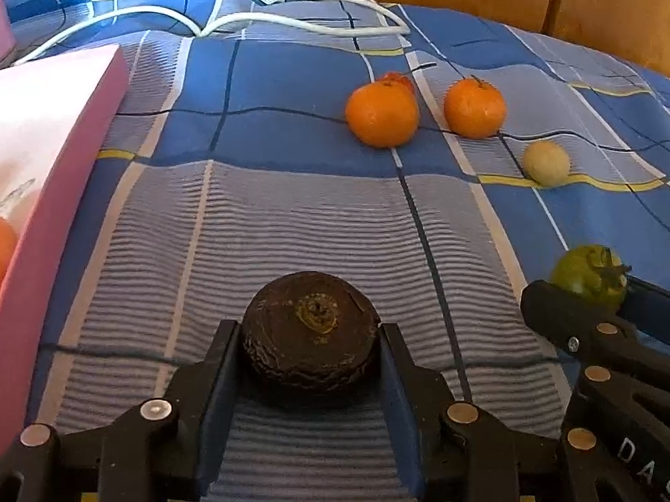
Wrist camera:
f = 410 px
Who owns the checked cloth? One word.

Unknown

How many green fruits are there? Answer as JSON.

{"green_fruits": 1}

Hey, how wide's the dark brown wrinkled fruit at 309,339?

3.7cm

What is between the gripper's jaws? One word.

Fruit

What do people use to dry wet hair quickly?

A hair dryer

